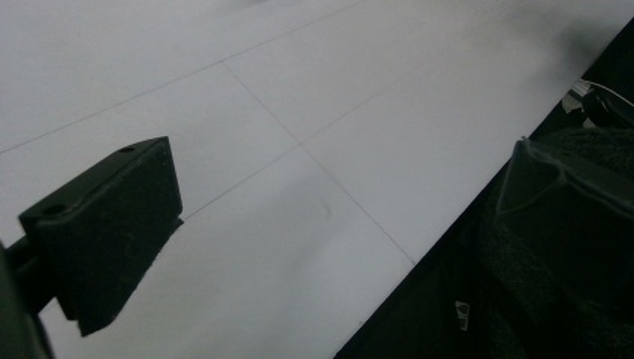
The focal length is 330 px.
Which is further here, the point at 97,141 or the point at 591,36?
the point at 591,36

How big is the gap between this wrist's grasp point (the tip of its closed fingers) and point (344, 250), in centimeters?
9.8

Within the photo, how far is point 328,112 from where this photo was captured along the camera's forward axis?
0.792 ft

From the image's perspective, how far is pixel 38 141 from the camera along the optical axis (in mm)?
186

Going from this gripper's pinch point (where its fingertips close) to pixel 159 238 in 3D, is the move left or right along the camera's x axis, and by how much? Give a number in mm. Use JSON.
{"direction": "left", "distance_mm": 44}

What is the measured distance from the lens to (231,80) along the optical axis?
0.238 meters

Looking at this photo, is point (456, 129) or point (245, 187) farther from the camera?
point (456, 129)

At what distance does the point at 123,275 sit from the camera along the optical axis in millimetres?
68

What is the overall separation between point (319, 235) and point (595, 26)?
0.455 metres

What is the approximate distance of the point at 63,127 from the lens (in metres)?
0.193

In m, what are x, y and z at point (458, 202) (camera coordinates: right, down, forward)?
(0.099, 0.016, 0.227)

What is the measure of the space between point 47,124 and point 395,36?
0.278 metres

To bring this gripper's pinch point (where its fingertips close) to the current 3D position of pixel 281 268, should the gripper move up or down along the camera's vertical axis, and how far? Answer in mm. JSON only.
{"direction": "down", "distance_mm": 54}

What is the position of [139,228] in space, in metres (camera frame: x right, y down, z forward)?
(-0.040, 0.011, 0.073)

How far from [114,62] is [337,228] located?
0.628ft

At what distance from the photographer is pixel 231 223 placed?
0.612 ft

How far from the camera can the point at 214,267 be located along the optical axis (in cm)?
17.3

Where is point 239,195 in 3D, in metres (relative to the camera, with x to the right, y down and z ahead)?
(-0.047, 0.009, 0.196)

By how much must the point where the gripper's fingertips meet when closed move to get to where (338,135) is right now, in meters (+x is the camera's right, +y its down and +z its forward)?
(0.011, -0.027, 0.126)

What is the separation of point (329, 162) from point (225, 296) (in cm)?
10.6

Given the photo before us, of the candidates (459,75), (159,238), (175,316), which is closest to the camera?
(159,238)

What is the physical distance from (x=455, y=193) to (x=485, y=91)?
121 mm

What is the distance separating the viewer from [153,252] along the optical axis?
78mm

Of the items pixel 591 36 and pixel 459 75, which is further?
pixel 591 36

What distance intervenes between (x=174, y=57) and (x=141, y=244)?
204 millimetres

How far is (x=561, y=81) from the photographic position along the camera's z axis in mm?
326

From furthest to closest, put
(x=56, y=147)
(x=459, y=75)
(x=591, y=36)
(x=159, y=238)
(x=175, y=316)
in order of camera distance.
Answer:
(x=591, y=36) → (x=459, y=75) → (x=56, y=147) → (x=175, y=316) → (x=159, y=238)
